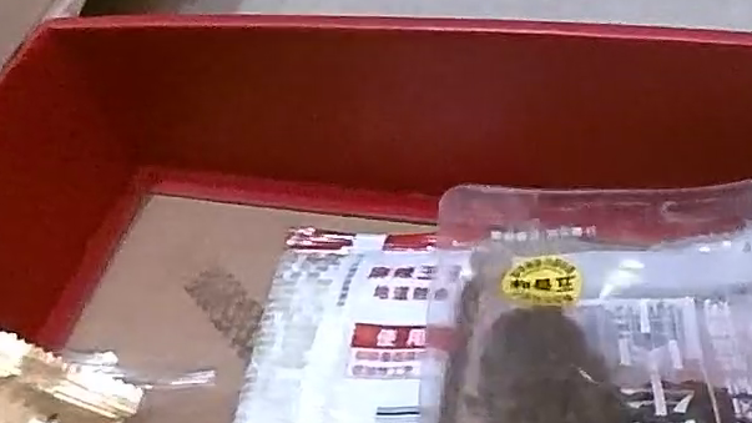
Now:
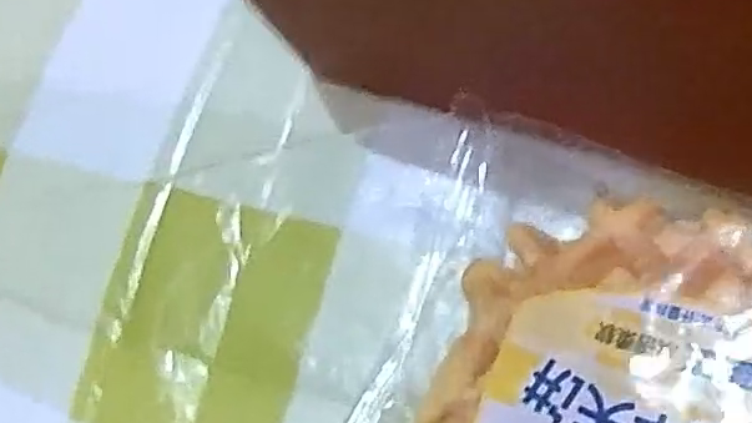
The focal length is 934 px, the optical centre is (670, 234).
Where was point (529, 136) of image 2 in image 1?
out of view
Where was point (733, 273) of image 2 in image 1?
out of view
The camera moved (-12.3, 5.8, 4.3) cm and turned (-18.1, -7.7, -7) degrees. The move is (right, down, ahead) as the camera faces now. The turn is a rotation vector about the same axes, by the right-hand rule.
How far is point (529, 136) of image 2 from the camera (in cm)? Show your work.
Same point in image 1: out of view, so can't triangulate
Depth by eye: about 17.6 cm
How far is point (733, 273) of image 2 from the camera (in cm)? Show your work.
Same point in image 1: out of view, so can't triangulate
Depth by eye: about 12.9 cm
